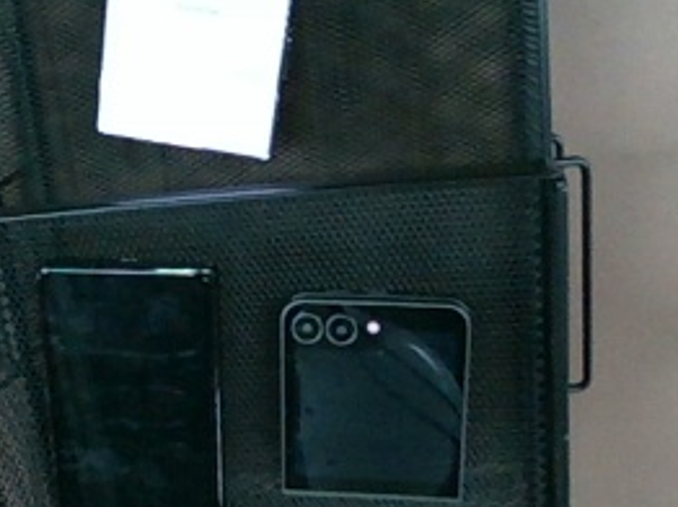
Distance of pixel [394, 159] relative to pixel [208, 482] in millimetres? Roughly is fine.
190 millimetres
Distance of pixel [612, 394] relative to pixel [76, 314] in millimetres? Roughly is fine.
286 millimetres
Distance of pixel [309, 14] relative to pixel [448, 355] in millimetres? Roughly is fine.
195 millimetres
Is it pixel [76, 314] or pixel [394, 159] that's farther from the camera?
Pixel [394, 159]
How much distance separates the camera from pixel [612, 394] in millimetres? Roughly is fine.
524 millimetres
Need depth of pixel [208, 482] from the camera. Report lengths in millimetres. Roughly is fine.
397 millimetres
